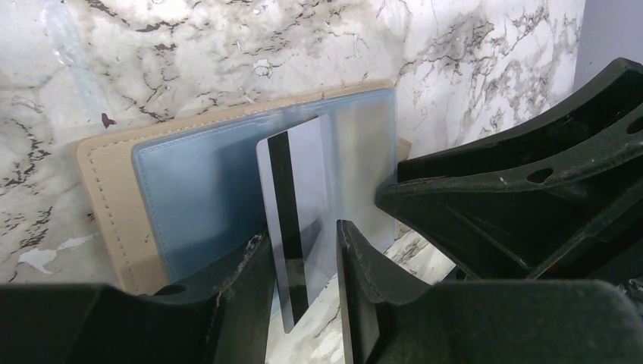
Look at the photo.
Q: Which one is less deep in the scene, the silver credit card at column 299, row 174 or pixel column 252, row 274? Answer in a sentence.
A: Pixel column 252, row 274 is closer to the camera.
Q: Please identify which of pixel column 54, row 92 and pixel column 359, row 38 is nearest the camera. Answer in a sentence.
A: Pixel column 54, row 92 is closer.
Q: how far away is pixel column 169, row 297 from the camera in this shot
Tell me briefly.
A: Somewhere near 6.6 centimetres.
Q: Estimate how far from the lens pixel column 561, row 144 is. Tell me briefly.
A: Approximately 15.9 centimetres.
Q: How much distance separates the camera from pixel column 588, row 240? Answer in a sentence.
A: I'd estimate 13.4 centimetres.
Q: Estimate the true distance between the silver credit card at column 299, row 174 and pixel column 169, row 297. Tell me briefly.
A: Best guess: 7.8 centimetres.
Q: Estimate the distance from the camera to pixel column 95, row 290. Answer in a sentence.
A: It's roughly 3.3 centimetres from the lens.
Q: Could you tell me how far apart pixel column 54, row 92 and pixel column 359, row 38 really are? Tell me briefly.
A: Around 13.2 centimetres.
